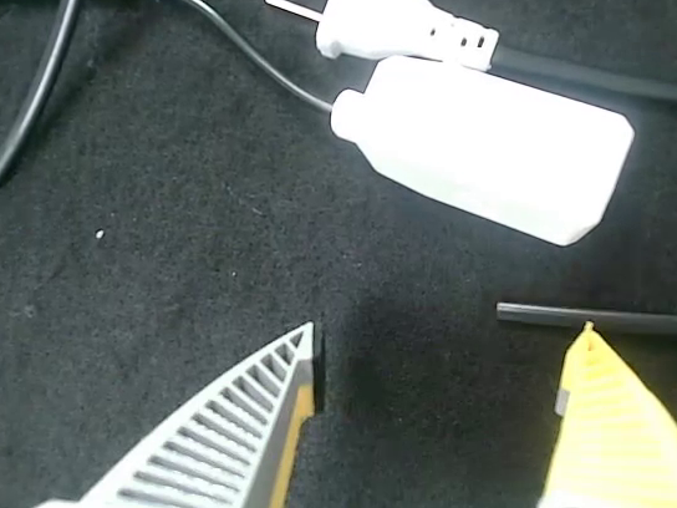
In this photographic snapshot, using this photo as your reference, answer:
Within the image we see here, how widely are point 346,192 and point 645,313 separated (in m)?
0.085

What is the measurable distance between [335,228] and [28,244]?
10.7 centimetres

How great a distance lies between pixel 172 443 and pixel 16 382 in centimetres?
12.1

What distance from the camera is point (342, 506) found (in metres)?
0.155

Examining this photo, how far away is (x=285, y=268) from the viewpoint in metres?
0.166

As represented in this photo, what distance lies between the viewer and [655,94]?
0.466ft

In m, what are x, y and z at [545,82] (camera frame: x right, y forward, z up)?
(0.057, 0.153, 0.047)

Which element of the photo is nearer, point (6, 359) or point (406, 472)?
point (406, 472)

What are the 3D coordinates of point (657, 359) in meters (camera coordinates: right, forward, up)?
(0.079, 0.137, -0.026)

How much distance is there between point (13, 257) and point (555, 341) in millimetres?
175

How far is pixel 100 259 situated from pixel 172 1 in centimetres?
8.8

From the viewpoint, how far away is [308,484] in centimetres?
15.8

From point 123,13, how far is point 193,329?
0.110m

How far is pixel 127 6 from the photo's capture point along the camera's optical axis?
19.4 cm

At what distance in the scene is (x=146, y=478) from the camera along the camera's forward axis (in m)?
0.088

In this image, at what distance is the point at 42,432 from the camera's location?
7.16 inches

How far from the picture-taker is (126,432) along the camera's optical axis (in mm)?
173

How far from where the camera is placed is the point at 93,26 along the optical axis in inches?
7.72

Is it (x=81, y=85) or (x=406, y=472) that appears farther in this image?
(x=81, y=85)

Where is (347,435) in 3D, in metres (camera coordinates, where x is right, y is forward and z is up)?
(0.003, 0.157, -0.051)
